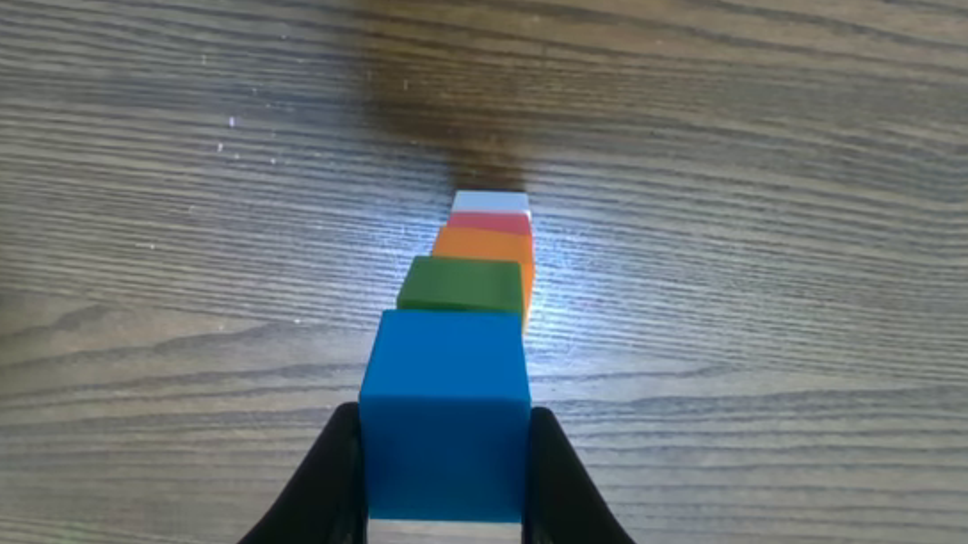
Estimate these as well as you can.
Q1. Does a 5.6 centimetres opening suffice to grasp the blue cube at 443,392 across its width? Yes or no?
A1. yes

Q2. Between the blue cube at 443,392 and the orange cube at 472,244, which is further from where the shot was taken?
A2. the orange cube

